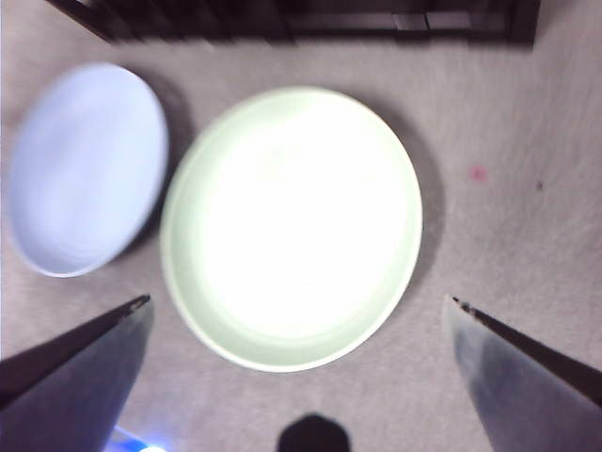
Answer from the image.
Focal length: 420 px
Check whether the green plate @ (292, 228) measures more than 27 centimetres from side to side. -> no
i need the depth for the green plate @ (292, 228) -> around 32.3 centimetres
